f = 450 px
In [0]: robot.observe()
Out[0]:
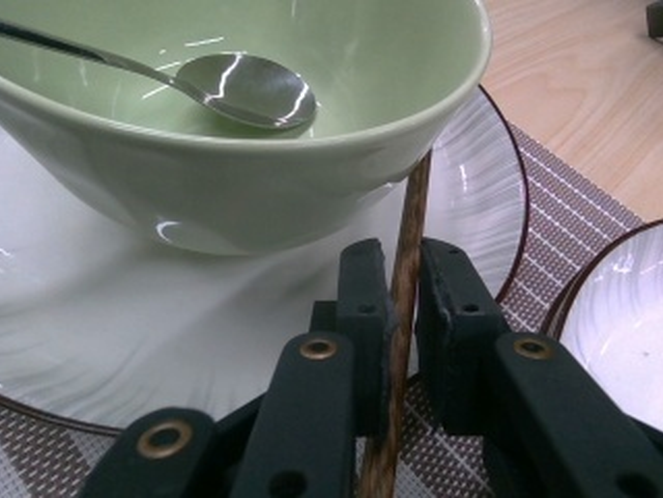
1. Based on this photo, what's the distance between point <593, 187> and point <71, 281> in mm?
around 206 mm
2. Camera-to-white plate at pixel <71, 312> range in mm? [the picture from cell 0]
around 128 mm
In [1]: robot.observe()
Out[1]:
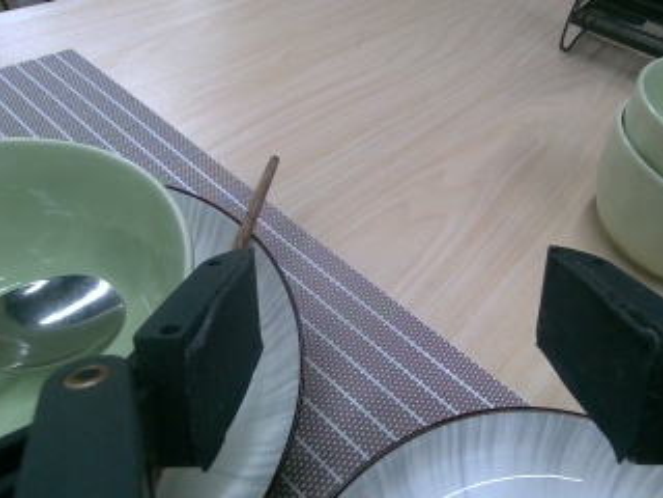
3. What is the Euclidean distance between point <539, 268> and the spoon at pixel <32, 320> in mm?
around 230 mm
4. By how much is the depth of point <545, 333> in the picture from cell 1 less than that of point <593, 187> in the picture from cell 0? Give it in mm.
101 mm
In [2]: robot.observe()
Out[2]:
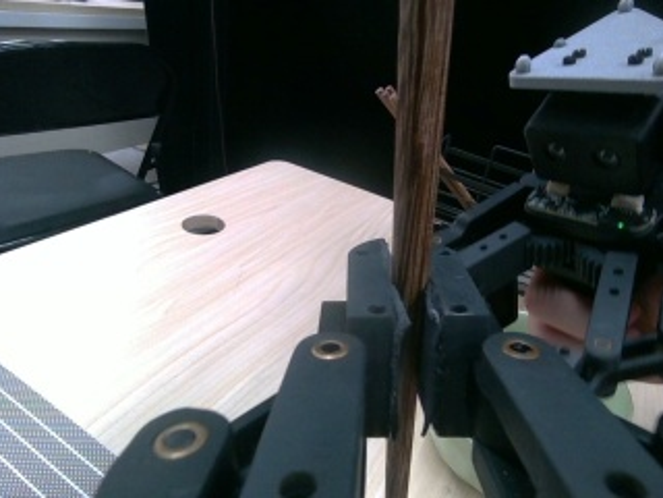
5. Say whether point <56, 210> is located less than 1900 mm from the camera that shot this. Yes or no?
yes
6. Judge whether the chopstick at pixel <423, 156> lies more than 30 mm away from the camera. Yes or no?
yes
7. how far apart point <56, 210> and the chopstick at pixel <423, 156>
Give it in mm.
around 1070 mm
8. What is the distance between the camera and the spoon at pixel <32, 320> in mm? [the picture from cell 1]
around 164 mm
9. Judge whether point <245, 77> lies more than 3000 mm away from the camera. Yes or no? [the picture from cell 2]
no
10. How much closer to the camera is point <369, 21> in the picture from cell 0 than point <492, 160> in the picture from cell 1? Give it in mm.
142 mm
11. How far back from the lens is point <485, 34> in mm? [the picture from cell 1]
around 413 mm
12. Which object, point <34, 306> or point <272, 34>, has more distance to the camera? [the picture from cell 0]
point <272, 34>
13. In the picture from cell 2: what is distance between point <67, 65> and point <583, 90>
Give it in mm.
around 922 mm
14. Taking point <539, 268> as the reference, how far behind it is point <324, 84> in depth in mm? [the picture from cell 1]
around 96 mm
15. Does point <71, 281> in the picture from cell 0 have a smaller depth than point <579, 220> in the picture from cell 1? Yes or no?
yes
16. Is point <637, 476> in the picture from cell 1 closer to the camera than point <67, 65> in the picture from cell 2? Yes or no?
yes
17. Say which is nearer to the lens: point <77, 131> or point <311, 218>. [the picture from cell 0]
point <77, 131>
